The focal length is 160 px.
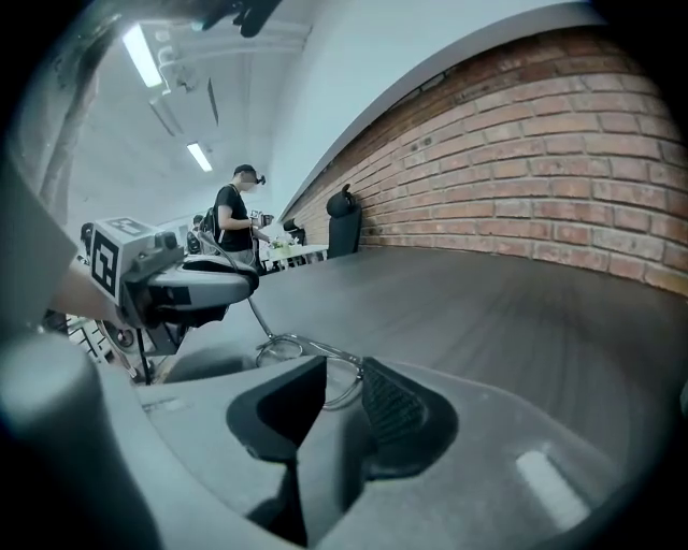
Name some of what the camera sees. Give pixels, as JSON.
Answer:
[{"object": "glasses", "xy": [282, 349]}]

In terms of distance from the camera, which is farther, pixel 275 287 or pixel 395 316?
pixel 275 287

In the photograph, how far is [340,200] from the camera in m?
0.990

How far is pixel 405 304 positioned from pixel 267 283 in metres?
0.465

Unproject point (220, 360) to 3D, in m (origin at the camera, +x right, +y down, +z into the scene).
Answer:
(-0.167, 0.115, 0.171)

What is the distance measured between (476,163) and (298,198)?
2.220 m

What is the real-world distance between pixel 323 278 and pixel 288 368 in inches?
15.46

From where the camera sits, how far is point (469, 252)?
1.614ft

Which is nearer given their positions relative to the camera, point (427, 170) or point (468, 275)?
point (468, 275)

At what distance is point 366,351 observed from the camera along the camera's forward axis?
0.550 feet

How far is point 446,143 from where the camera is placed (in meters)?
0.445

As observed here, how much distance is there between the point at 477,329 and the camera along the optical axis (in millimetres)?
158

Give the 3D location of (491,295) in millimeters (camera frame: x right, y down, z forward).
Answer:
(244, 35, 214)

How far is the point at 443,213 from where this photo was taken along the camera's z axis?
56.2cm

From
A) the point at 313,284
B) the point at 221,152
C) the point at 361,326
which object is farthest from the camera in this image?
the point at 221,152

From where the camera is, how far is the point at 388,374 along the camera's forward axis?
7.9 centimetres

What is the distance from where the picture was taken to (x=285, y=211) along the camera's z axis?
9.248 ft

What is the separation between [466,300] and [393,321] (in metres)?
0.130
